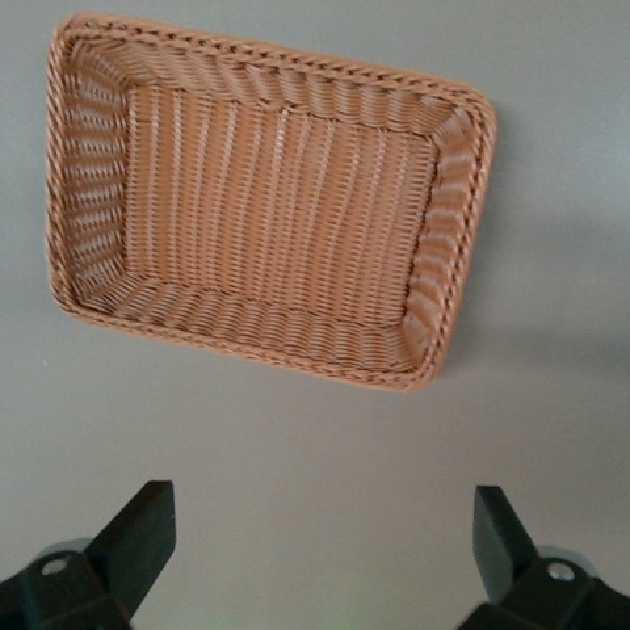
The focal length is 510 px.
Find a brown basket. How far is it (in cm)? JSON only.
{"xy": [273, 198], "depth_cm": 45.4}
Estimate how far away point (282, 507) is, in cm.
55.3
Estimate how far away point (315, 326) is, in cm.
47.0
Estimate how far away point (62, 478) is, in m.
0.570
